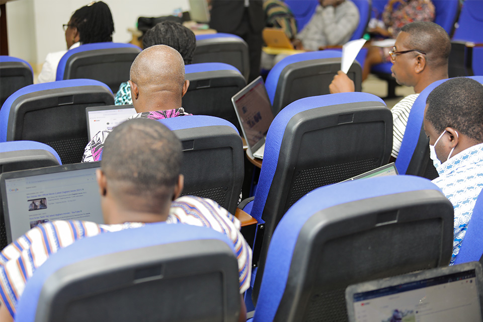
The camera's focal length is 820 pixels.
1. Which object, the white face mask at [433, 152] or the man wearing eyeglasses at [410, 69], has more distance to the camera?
man wearing eyeglasses
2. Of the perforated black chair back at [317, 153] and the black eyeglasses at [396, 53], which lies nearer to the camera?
perforated black chair back
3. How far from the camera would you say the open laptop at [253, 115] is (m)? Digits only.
2.93
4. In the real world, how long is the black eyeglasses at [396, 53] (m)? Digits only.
0.14
